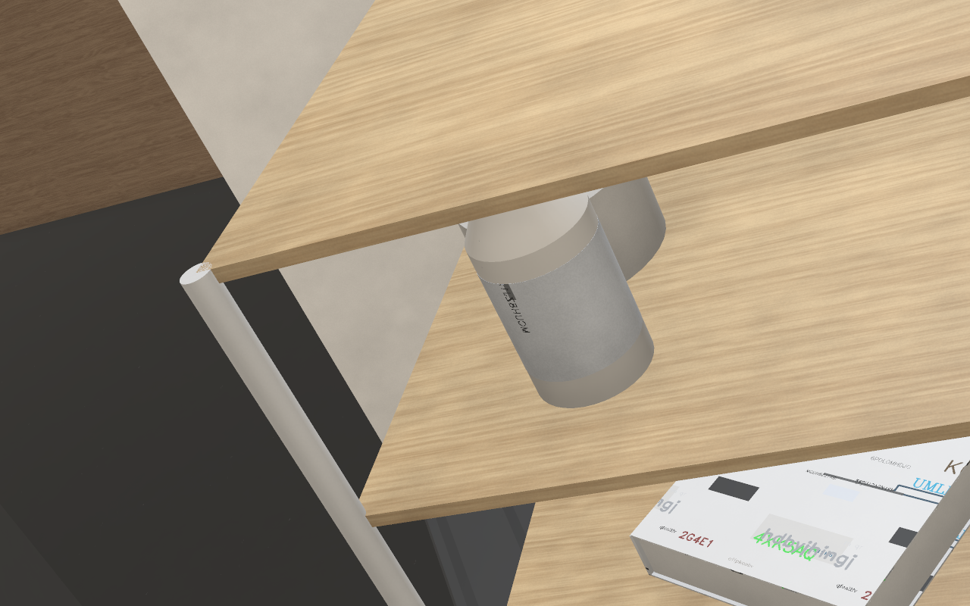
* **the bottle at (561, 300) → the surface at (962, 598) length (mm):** 219
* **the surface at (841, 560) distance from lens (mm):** 607
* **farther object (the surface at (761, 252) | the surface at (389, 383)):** surface at (389, 383)
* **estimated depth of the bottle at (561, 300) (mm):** 564
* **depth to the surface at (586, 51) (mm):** 549
